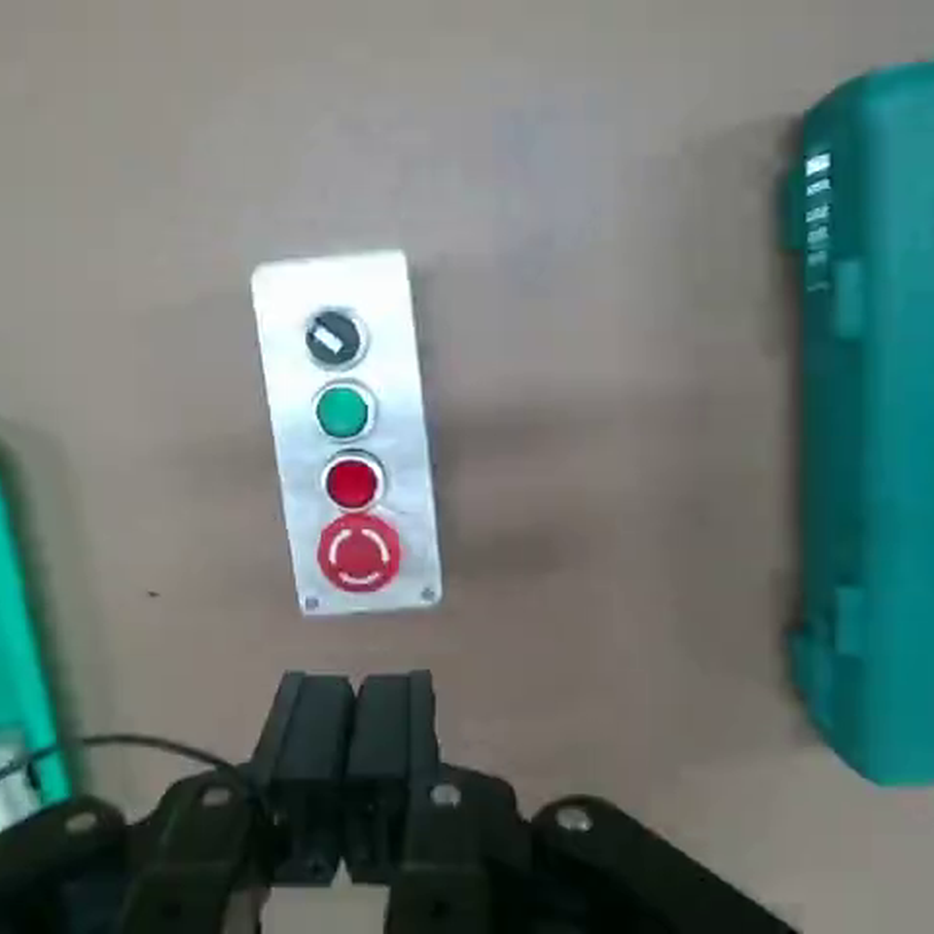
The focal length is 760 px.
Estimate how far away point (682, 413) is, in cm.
41.1
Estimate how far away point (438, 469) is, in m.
0.423
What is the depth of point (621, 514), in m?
0.425
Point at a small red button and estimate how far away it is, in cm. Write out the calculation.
Pixel: (353, 477)
Edge pixels: (323, 481), (380, 481)
Size in pixels = 380 − 323 = 57 px
Real size ≈ 2.6 cm
Distance from the camera = focal length × real size / size in pixels = 760 × 2.6 / 57 = 34.7 cm
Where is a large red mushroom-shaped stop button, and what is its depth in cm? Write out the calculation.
Pixel: (357, 553)
Edge pixels: (318, 553), (399, 553)
Size in pixels = 399 − 318 = 81 px
Real size ≈ 3.8 cm
Distance from the camera = focal length × real size / size in pixels = 760 × 3.8 / 81 = 35.7 cm
